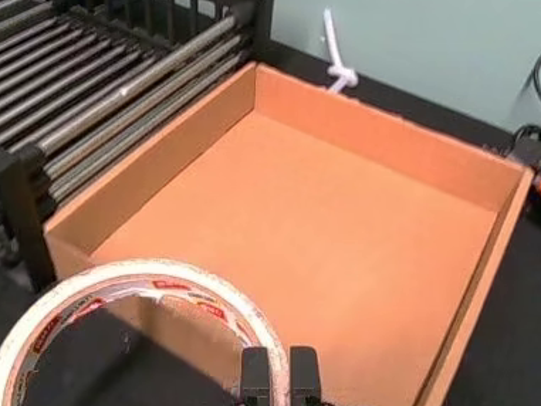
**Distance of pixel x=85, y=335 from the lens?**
It's 27.9 centimetres away.

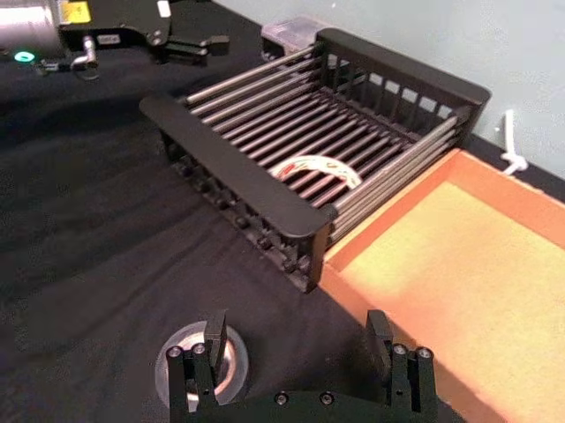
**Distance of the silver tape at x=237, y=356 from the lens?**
It's 22.9 centimetres away.

